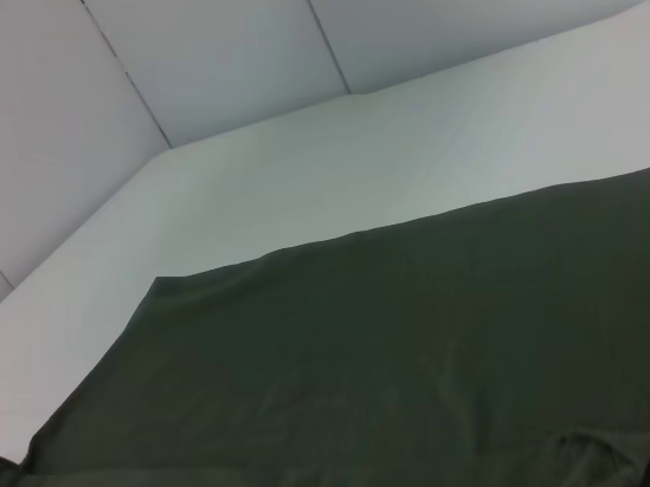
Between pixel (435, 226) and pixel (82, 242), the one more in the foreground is pixel (435, 226).
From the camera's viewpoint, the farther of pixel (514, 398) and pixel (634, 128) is pixel (634, 128).
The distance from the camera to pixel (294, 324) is 579 millimeters.
